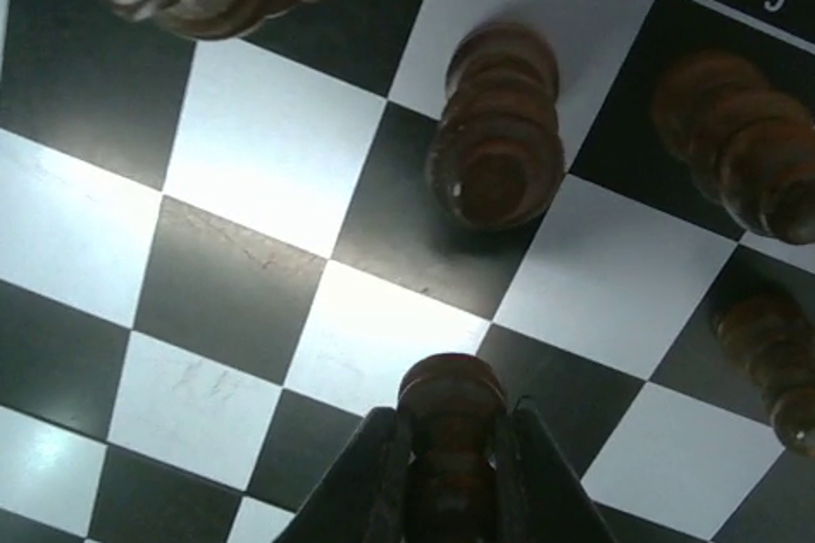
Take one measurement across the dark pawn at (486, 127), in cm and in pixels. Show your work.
Physical size ≈ 1.2 cm
Opposite edges: (440, 127), (557, 127)
Size in pixels = 557 − 440 = 117 px
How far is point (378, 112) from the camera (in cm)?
11.0
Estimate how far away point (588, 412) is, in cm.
13.0
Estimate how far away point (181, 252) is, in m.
0.12
